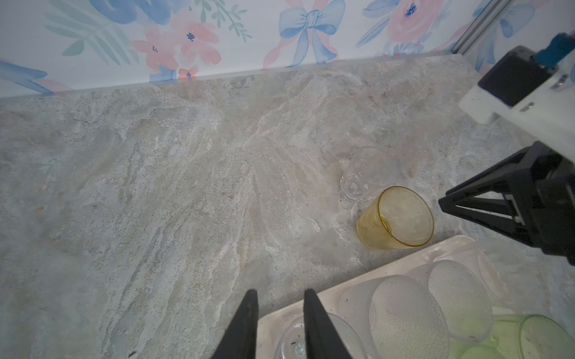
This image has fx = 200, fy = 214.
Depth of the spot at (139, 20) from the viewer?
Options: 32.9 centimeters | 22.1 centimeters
32.9 centimeters
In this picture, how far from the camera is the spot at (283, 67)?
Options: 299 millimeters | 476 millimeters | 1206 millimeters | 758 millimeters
476 millimeters
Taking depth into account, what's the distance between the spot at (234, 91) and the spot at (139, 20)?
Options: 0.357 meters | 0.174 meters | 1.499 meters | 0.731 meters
0.174 meters
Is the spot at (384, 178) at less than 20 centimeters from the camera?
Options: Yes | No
No
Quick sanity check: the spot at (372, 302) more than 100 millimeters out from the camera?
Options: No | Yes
Yes
